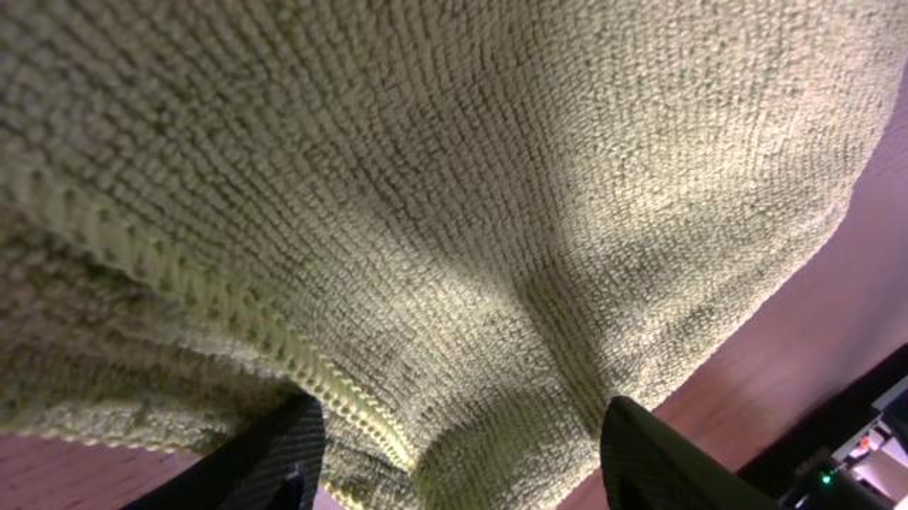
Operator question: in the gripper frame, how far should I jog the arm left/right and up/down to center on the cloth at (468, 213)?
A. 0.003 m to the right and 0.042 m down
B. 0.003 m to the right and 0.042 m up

B

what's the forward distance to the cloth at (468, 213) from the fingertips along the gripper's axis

0.008 m

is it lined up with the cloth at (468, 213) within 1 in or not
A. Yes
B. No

B

